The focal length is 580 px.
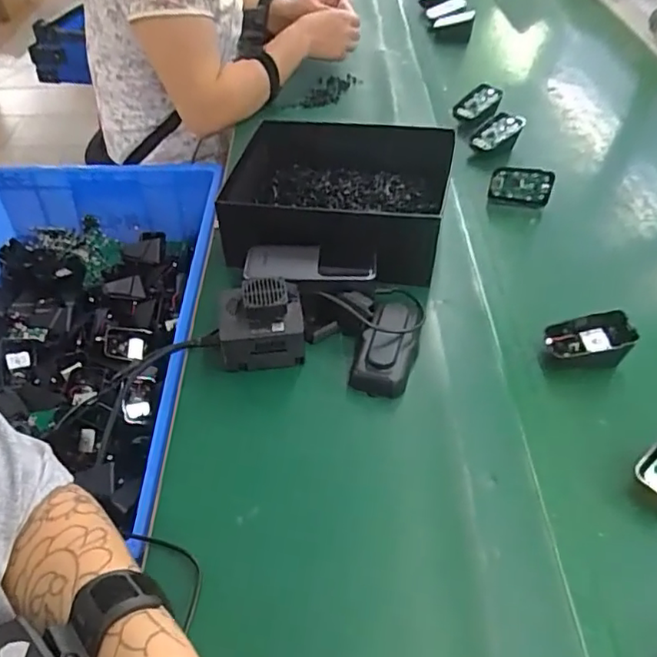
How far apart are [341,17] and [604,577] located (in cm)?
87.1

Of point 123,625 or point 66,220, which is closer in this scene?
point 123,625

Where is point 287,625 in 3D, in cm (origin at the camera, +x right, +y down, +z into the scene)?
(-3.0, 20.8, 38.9)

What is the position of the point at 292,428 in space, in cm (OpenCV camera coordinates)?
(-3.3, 8.8, 50.1)

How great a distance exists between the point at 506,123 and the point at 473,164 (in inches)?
2.51

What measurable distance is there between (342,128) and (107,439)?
46.6 cm

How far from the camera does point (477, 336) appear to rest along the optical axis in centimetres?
59.4

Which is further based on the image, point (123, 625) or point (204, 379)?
point (204, 379)

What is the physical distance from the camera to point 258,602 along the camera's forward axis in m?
0.40

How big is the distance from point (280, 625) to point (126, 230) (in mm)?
737

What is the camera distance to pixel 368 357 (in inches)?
20.86

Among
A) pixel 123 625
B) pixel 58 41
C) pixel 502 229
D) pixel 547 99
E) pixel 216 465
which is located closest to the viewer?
pixel 123 625

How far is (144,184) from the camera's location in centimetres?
91.6

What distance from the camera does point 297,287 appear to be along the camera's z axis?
57.0cm

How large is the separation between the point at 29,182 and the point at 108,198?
127mm

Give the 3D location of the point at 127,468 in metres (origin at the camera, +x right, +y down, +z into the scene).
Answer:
(-0.228, 0.158, 0.619)

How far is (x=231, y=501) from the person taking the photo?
0.45 m

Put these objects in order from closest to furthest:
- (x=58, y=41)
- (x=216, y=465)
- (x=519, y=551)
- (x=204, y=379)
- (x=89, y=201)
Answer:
(x=519, y=551) < (x=216, y=465) < (x=204, y=379) < (x=89, y=201) < (x=58, y=41)

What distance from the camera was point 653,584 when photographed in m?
0.42

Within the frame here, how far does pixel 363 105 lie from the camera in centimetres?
99.3

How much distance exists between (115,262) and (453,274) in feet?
1.73

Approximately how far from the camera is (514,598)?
0.40 m

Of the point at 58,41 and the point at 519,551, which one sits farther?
the point at 58,41
